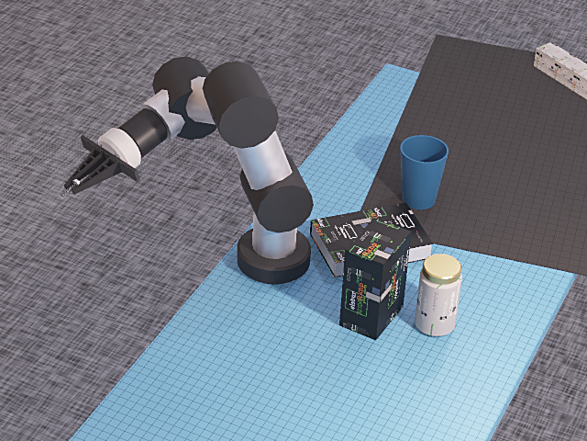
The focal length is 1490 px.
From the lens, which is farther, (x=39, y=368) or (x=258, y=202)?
(x=39, y=368)

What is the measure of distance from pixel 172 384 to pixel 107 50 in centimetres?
203.7

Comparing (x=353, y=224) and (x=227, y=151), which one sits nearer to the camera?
(x=353, y=224)

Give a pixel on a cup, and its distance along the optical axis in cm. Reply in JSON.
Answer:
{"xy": [422, 170], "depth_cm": 249.1}

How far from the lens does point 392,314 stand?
7.596ft

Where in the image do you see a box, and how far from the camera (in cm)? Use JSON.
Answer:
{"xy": [374, 278], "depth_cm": 221.9}

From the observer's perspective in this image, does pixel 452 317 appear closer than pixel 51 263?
Yes

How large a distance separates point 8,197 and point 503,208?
1.426 m

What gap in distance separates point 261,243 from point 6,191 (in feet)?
4.431

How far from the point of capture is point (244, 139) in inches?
86.52

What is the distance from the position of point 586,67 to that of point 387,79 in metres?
0.383

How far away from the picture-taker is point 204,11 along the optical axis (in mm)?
4268

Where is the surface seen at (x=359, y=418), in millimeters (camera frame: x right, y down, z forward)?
(96, 286, 2155)

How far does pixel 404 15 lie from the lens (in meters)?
4.296

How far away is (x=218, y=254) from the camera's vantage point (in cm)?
339.9

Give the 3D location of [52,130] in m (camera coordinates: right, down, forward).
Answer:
(-0.609, -0.226, 3.765)

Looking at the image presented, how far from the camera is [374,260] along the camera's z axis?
220.1cm

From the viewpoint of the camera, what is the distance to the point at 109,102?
12.721 ft

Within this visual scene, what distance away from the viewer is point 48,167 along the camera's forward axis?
364.0cm
